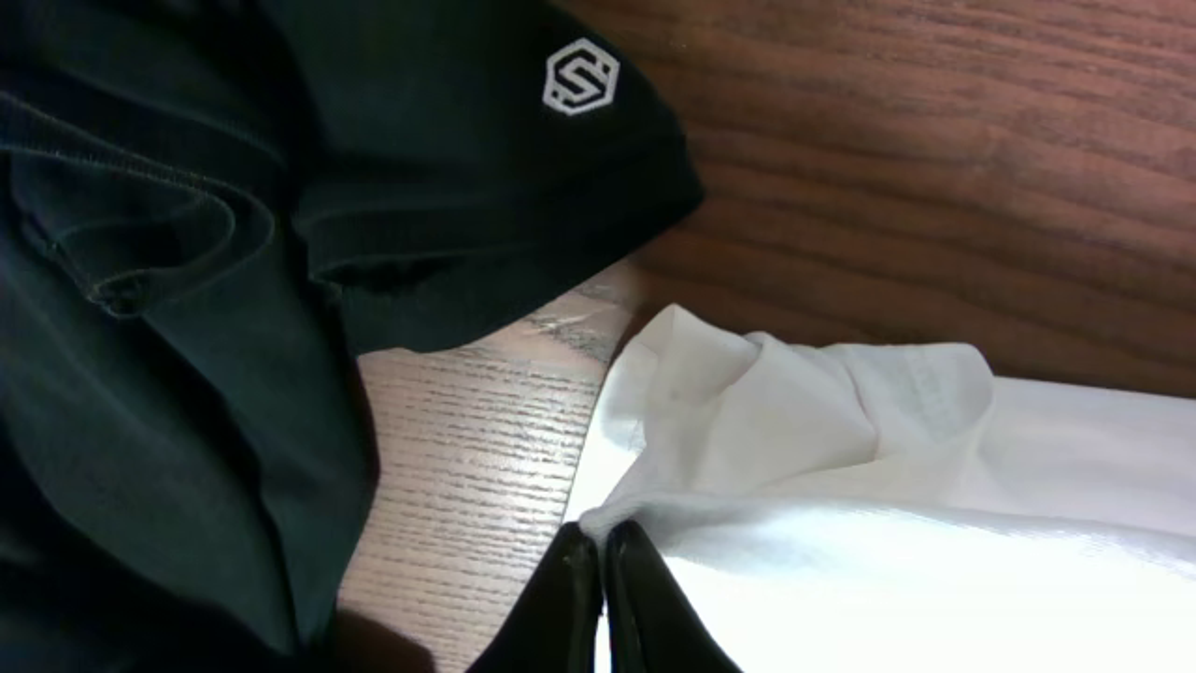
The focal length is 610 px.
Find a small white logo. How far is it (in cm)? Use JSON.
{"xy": [583, 68], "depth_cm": 14.2}
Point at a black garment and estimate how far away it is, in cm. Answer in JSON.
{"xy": [305, 184], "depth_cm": 14.9}
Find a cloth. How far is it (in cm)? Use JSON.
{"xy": [804, 457], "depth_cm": 17.8}
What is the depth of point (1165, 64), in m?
0.151
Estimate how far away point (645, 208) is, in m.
0.155
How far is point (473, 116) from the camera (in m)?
0.148
